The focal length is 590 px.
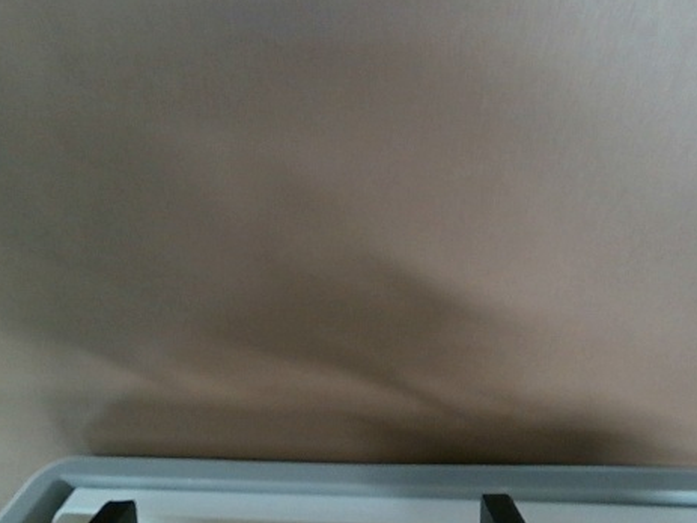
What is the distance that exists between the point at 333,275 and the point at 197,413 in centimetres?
8.6

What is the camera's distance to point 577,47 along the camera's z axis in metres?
0.143

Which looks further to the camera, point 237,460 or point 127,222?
point 237,460

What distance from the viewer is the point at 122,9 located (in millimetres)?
158

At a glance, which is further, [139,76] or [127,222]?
[127,222]

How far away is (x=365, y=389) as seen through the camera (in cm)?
20.4

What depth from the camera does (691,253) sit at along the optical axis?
161 mm

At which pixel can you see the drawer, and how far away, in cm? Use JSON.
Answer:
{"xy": [389, 483], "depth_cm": 20.5}

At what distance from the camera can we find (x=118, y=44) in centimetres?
16.3

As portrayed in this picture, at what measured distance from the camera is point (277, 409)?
0.216m

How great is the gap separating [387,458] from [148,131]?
14.2 cm

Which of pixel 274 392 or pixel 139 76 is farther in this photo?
pixel 274 392

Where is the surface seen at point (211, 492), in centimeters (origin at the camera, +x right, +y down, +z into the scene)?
(-5.2, 8.7, 21.6)

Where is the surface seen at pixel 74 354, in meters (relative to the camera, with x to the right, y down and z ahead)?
(-0.105, 0.036, 0.222)

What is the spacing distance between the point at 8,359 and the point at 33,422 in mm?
33

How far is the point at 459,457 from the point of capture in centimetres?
21.1

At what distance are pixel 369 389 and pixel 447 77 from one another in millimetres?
107

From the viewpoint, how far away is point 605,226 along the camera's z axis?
16.2 centimetres
